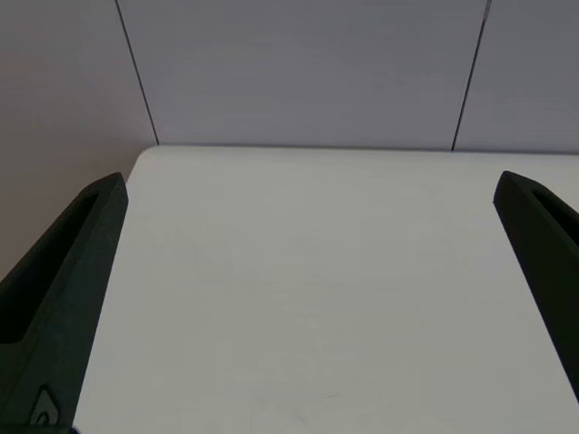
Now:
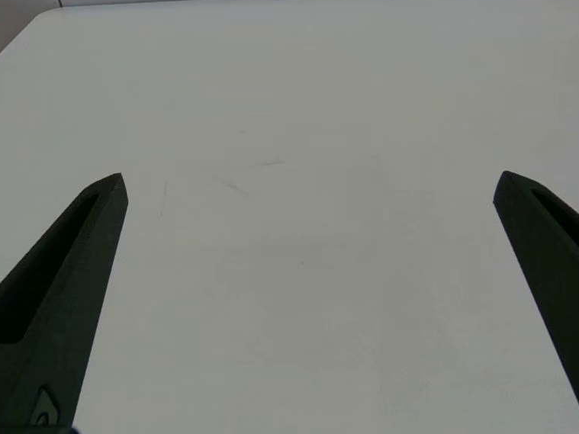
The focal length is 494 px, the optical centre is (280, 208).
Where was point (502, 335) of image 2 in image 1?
out of view
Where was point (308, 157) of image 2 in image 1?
[360, 387]
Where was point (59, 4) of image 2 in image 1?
[157, 142]
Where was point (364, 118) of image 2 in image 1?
[408, 343]
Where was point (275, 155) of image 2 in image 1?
[335, 381]
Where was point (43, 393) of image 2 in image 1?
on the gripper
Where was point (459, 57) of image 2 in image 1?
[499, 265]
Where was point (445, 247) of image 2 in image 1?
out of view
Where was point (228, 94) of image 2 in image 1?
[300, 292]
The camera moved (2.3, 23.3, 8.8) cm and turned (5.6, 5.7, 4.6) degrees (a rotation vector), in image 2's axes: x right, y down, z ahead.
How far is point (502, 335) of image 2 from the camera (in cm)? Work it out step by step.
Same point in image 1: out of view, so can't triangulate
Depth ≈ 22.6 cm
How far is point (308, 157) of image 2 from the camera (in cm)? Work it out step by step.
Same point in image 1: (360, 387)
Lens distortion: small
With the camera's turn undone = (360, 387) rotated by (-5.6, -5.7, -4.6) degrees = (329, 436)
Disparity in y = 436 − 157 = 279 px
Pixels from centre = 436 − 208 = 228 px
Depth = (focal length × move down − pixels from centre × move ahead) ÷ disparity = (494 × 23.3 − 228 × 8.8) ÷ 279 = (11510.2 − 2006.4) ÷ 279 = 9503.8 ÷ 279 = 34.1 cm
